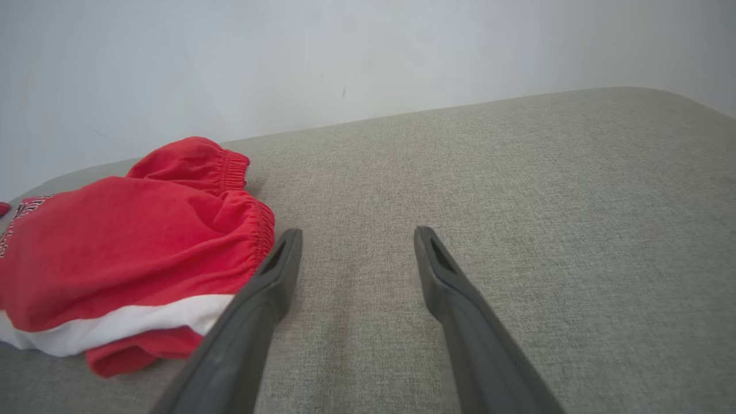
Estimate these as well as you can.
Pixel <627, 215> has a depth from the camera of 169 mm.
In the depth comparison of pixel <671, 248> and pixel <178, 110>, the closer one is pixel <671, 248>.
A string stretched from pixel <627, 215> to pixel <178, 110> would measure 707 mm.
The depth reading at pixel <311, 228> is 208 mm.
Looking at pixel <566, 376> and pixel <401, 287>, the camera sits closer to pixel <566, 376>.
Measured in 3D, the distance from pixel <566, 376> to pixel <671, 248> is 101 mm.
